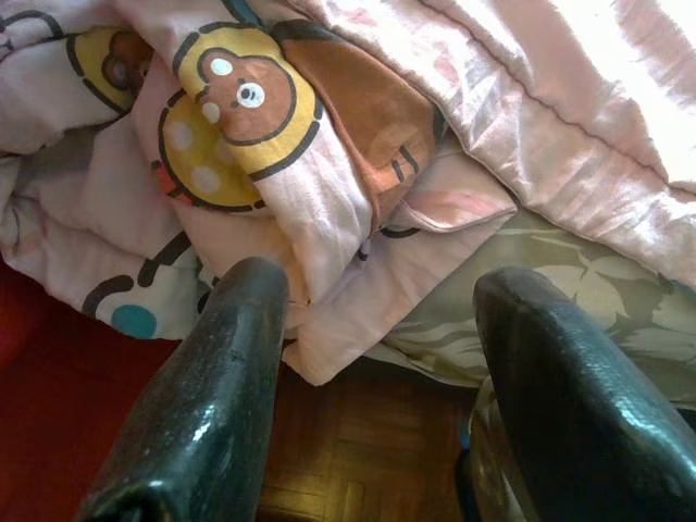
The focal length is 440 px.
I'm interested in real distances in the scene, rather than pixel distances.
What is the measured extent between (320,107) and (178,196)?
8.8 cm

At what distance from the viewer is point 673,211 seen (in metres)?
0.25

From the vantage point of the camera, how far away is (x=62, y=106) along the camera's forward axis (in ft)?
0.78

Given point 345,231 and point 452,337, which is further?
point 452,337

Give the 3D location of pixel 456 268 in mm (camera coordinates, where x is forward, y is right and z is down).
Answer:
(277, 70, 5)

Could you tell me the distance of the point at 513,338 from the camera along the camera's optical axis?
3.21 inches

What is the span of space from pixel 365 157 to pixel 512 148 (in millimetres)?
95

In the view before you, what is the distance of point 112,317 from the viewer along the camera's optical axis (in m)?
0.26

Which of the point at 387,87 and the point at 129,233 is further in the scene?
the point at 129,233

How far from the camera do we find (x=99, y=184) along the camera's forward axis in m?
0.25

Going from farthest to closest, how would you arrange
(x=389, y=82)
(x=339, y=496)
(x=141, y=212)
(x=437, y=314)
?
(x=339, y=496) → (x=437, y=314) → (x=141, y=212) → (x=389, y=82)

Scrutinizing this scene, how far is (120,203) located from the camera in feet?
0.83

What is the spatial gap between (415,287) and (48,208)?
0.23 meters

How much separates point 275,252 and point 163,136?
8.1 centimetres

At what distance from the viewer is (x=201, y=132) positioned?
0.689 feet

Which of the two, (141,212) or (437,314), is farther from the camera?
(437,314)

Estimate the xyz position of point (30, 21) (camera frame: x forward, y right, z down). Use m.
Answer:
(0.233, -0.167, -0.127)

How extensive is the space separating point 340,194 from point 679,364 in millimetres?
301

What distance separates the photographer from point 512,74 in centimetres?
25.1

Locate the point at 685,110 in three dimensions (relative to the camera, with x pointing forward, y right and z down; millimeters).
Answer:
(265, 209, -92)

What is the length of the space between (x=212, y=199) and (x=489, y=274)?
164mm

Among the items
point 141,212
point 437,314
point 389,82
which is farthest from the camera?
point 437,314

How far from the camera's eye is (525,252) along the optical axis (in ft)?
0.92
